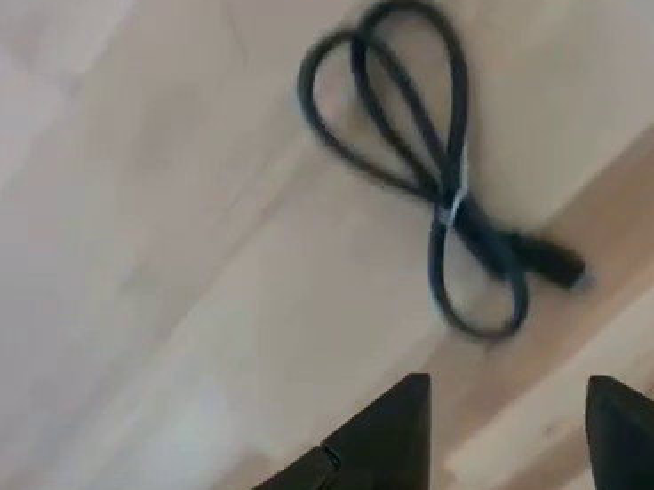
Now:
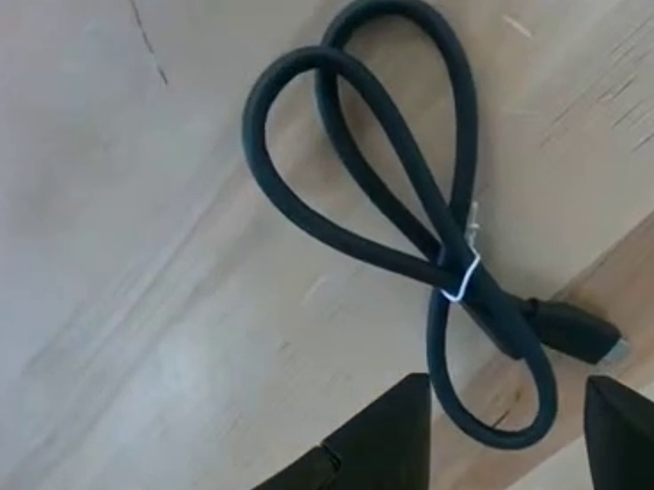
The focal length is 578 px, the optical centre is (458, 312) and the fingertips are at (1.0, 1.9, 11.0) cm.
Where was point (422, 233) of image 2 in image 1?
[426, 169]
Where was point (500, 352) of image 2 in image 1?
[491, 279]
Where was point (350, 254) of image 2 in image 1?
[372, 190]
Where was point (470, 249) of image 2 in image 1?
[462, 180]
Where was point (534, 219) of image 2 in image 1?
[514, 162]
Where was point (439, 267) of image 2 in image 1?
[439, 201]
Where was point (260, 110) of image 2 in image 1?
[309, 73]
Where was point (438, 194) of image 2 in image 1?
[437, 136]
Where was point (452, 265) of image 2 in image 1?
[448, 192]
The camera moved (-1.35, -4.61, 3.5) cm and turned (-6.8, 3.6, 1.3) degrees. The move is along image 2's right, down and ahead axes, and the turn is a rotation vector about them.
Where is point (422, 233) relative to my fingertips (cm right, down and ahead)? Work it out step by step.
Same point in image 1: (426, 169)
Lens distortion: small
Without the rotation = (426, 169) rotated by (6.8, -3.6, -1.3) degrees = (383, 94)
Shift in y = 94 - 233 = -139 px
Pixels from centre = 94 - 312 = -218 px
Depth = (focal length · move down - pixels from centre · move ahead) / shift = (578 · (-4.61) - (-218) · 3.5) / (-139) = (-2664.58 - (-763)) / (-139) = -1901.58 / (-139) = 13.7 cm
Right of the camera = (x - centre x) · depth / focal length = (422 - 458) · 13.7 / 578 = -0.9 cm
Down from the camera = (y - centre y) · depth / focal length = (233 - 312) · 13.7 / 578 = -1.9 cm
Offset = (right, down, depth) - fingertips = (-0.9, -1.9, 13.7) - (1.0, 1.9, 11.0) = (-1.9, -3.8, 2.7) cm
Would the fingertips close on that exact spot? no
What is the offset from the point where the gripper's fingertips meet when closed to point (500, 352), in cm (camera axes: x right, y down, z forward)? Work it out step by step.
Same point in image 1: (491, 279)
Lens distortion: small
Without the rotation = (491, 279) rotated by (6.8, -3.6, -1.3) degrees = (453, 209)
Shift in y = 209 - 352 = -143 px
Pixels from centre = 209 - 312 = -103 px
Depth = (focal length · move down - pixels from centre · move ahead) / shift = (578 · (-4.61) - (-103) · 3.5) / (-143) = (-2664.58 - (-360.5)) / (-143) = -2304.08 / (-143) = 16.1 cm
Right of the camera = (x - centre x) · depth / focal length = (500 - 458) · 16.1 / 578 = 1.2 cm
Down from the camera = (y - centre y) · depth / focal length = (352 - 312) · 16.1 / 578 = 1.1 cm
Offset = (right, down, depth) - fingertips = (1.2, 1.1, 16.1) - (1.0, 1.9, 11.0) = (0.2, -0.8, 5.1) cm
Would the fingertips close on that exact spot? no
